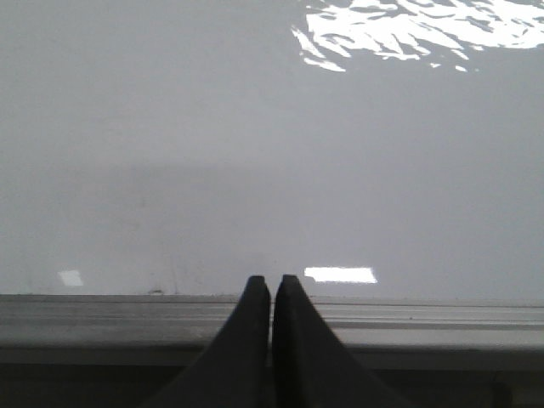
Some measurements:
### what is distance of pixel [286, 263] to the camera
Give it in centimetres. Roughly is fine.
Around 17 cm.

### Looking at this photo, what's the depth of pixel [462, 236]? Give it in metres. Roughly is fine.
Pixel [462, 236] sits about 0.17 m away.

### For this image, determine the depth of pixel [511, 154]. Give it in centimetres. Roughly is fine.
About 18 cm.

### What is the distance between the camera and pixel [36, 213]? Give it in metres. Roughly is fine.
It's about 0.17 m away.

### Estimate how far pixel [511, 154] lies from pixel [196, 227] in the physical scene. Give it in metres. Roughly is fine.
roughly 0.13 m

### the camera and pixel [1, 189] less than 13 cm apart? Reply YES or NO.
NO

